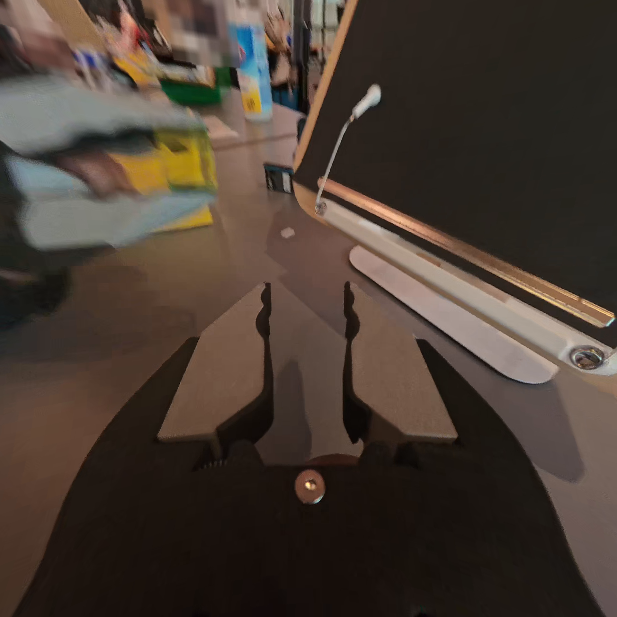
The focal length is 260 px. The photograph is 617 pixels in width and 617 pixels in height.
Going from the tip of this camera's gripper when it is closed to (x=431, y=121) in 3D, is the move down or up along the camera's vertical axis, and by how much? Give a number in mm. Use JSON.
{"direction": "up", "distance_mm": 111}

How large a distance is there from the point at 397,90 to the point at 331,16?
7.18 meters

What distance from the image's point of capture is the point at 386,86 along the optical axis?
0.632ft

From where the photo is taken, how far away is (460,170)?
6.50 inches

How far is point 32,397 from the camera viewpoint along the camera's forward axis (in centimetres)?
20.8

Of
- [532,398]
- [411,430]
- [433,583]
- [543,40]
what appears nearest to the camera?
[433,583]

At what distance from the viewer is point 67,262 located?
5.61 inches

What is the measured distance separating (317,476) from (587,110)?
20.5 centimetres

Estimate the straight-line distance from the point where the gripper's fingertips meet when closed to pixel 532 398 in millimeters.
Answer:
201

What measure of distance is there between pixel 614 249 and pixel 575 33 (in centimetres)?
11.0

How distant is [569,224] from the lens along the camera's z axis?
0.14m

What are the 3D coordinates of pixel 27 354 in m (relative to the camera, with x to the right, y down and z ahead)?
(-0.255, 0.042, 0.235)

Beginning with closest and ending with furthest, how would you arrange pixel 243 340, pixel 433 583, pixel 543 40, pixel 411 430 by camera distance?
pixel 433 583 < pixel 411 430 < pixel 243 340 < pixel 543 40

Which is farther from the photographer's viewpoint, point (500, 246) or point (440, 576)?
point (500, 246)

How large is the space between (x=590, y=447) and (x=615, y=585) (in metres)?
0.07

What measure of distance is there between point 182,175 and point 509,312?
187 millimetres

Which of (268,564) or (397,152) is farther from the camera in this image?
(397,152)

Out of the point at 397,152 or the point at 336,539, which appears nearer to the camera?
the point at 336,539

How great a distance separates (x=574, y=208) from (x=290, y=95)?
4532mm

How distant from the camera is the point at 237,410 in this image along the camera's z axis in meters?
0.07

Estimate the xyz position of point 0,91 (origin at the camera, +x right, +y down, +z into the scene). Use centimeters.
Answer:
(-14.1, -9.9, 11.8)

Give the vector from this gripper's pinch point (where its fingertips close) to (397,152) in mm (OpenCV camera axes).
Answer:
(66, -100, 37)

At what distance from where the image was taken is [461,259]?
6.48 inches

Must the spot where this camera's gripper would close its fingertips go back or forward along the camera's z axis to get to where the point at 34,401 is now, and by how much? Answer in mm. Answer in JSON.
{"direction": "forward", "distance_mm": 53}

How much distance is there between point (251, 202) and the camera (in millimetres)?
426

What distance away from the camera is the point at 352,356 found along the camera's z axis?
0.09 metres

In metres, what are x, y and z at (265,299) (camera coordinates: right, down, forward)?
(-0.020, -0.004, 0.119)
